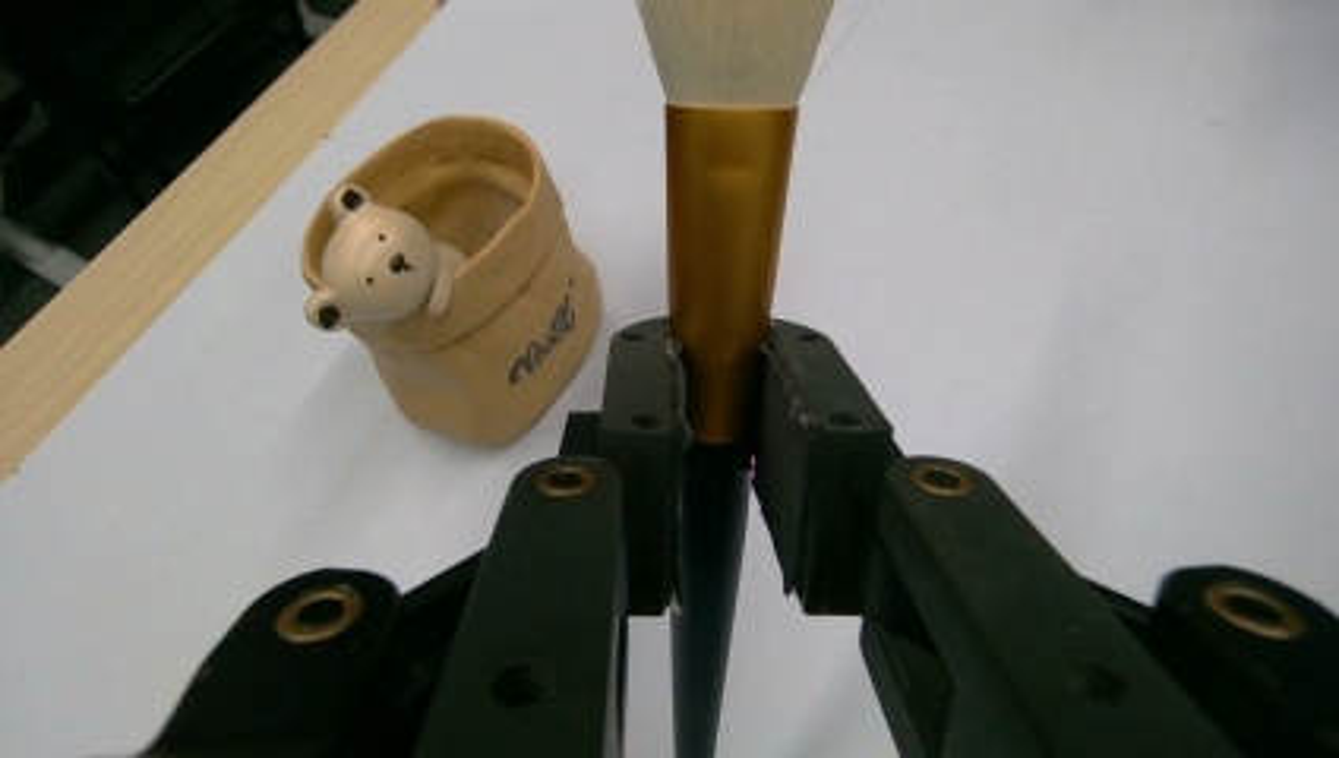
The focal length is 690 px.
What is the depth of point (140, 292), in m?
0.334
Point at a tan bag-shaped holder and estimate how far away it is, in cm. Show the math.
Location: (475, 364)
Edge pixels: (395, 143), (535, 422)
Size in the image = √((535 − 395)² + (422 − 143)²) = 312 px
True size ≈ 10.0 cm
Depth = focal length × true size ÷ size in the image = 690 × 10.0 ÷ 312 = 22.1 cm
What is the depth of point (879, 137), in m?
0.285
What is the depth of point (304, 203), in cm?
31.9
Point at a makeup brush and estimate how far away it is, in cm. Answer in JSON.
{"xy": [731, 45], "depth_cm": 7.1}
